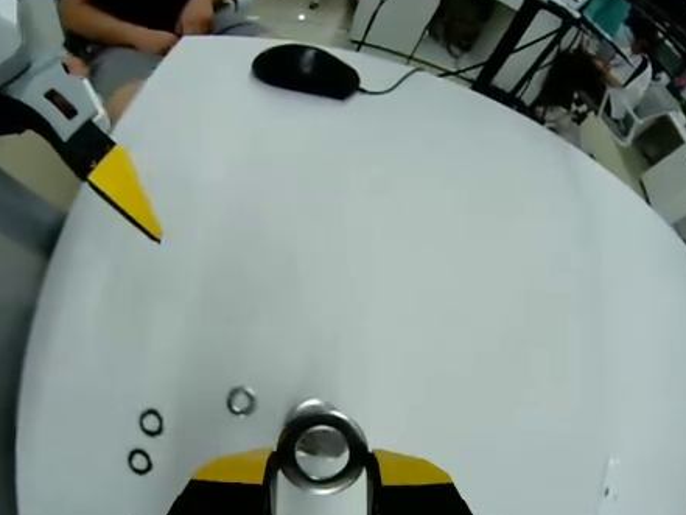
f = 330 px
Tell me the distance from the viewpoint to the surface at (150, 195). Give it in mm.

roughly 228 mm

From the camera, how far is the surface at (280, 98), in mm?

roughly 295 mm

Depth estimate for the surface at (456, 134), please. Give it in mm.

roughly 328 mm

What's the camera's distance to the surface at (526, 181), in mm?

roughly 330 mm

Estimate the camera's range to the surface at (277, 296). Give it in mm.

roughly 218 mm

